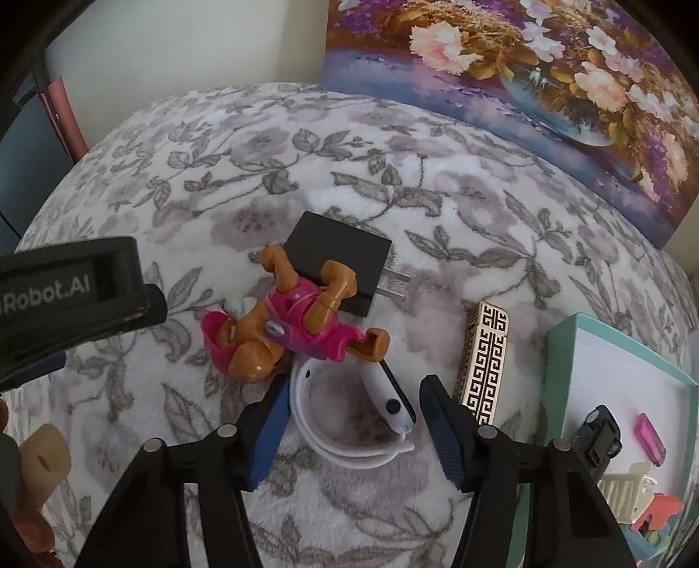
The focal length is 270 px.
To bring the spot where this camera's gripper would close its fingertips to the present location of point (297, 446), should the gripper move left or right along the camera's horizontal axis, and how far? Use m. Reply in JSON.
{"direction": "left", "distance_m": 0.028}

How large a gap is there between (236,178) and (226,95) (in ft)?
0.903

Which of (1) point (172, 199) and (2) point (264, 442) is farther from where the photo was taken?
(1) point (172, 199)

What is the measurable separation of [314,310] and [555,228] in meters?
0.229

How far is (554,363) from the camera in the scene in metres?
0.124

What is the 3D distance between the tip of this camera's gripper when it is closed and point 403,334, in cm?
3.6

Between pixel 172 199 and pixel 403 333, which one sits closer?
pixel 403 333

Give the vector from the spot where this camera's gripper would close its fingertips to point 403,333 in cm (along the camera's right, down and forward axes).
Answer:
(2.5, -2.3, 1.3)

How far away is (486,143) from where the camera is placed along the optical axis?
237mm

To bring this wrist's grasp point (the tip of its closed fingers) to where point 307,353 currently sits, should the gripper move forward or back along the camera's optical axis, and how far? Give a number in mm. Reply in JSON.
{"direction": "back", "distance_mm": 28}

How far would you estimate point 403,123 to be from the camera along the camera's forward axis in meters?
0.240

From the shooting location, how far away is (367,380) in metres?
0.103

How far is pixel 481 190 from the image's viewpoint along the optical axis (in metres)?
0.197

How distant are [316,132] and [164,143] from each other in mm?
213

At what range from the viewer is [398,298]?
0.493ft

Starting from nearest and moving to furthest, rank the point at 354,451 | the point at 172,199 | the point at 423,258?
the point at 354,451 → the point at 423,258 → the point at 172,199

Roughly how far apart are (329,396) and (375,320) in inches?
1.86

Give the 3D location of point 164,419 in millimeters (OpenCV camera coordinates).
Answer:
(-107, 63, 115)

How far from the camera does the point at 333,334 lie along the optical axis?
9.7cm

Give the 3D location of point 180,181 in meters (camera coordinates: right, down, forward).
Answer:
(-0.165, -0.120, 0.196)

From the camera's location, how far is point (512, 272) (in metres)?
0.161

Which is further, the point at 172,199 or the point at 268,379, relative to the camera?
the point at 172,199

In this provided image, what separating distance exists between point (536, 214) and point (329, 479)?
0.255m

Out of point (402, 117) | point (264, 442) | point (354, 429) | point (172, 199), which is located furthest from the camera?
point (402, 117)

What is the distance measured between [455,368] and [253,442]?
0.107 metres

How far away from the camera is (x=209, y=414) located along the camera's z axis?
119 mm

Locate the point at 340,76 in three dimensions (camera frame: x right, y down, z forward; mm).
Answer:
(-18, -310, 261)
